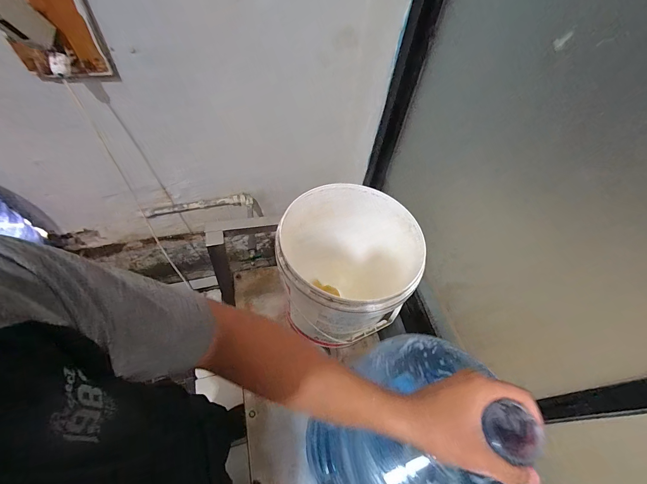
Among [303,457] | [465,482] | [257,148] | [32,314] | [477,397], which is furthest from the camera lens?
[257,148]

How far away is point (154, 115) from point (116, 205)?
35.7 cm

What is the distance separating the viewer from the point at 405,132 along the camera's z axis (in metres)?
0.78

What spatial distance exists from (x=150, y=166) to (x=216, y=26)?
0.47 m

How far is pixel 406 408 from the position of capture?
12.17 inches

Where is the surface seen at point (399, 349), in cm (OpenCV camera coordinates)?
(10.6, 15.1, 42.1)

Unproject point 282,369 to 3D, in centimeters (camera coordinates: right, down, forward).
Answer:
(-4.8, 14.7, 34.8)

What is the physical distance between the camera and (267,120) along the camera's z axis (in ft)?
3.23

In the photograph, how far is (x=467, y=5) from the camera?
21.92 inches

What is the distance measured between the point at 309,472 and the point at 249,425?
16.1cm

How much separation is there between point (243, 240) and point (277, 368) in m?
1.04

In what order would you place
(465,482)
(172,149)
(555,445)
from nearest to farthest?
(465,482) < (555,445) < (172,149)

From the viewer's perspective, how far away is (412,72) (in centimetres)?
67.5

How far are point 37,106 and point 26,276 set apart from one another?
31.41 inches

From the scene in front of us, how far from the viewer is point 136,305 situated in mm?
280

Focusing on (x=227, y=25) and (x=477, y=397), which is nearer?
(x=477, y=397)

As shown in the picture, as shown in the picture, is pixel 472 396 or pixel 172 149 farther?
pixel 172 149

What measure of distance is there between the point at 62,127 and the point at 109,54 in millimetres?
252

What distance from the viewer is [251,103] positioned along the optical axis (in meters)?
0.93

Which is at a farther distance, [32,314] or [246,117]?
[246,117]

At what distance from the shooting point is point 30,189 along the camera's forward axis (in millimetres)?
902

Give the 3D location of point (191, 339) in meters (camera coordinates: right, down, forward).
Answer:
(-0.132, 0.098, 0.301)

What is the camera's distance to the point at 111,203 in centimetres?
101.2
